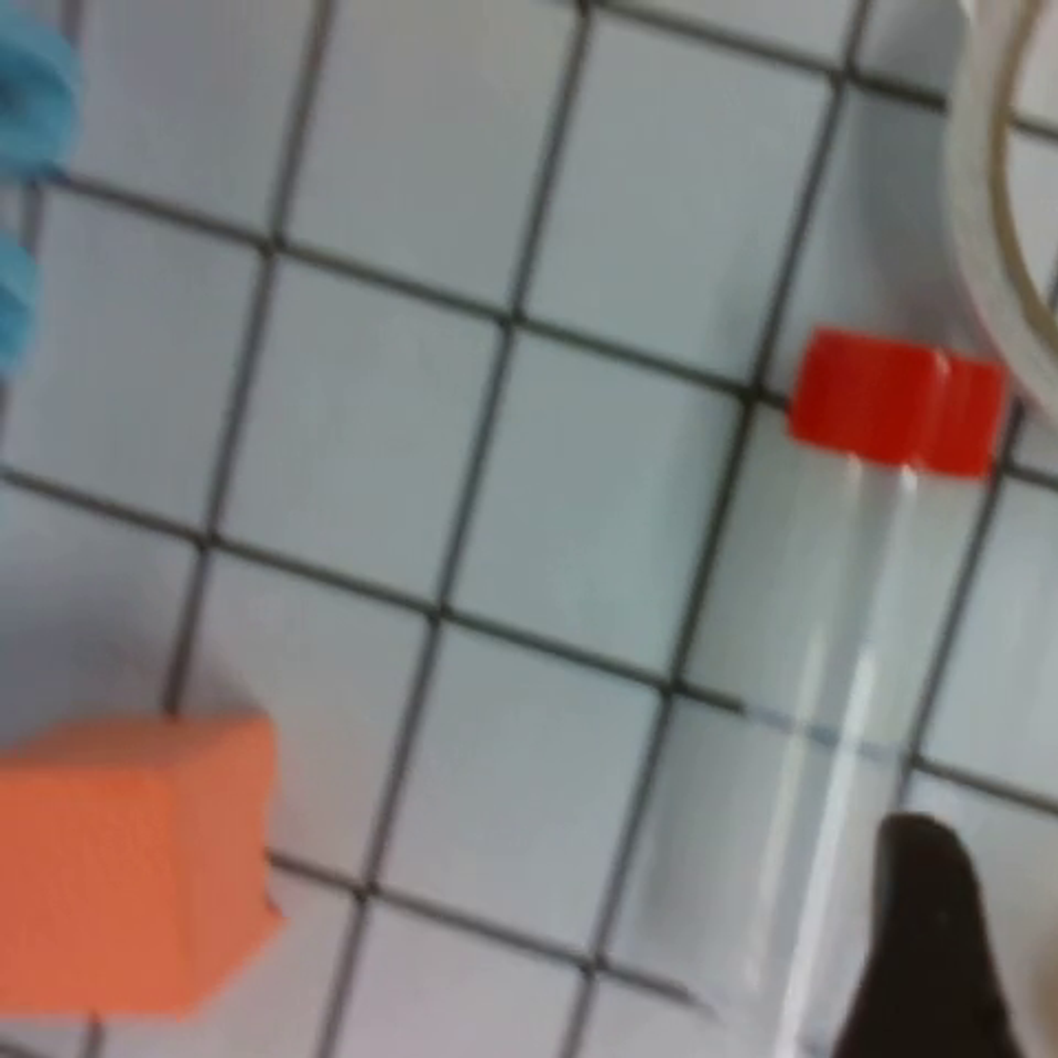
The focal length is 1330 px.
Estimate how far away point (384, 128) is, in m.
0.206
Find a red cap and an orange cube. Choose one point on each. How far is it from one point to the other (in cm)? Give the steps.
Red cap: at (884, 402), depth ~ 17.7 cm
Orange cube: at (135, 904), depth ~ 18.6 cm
Gap in the image plane ~ 12.4 cm
Depth gap = 18.6 - 17.7 = 0.9 cm
Straight-line distance = sqrt(gap in the image plane**2 + depth gap**2) = sqrt(12.4**2 + 0.9**2) = 12.4 cm
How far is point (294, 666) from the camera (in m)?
0.217
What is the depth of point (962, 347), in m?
0.201
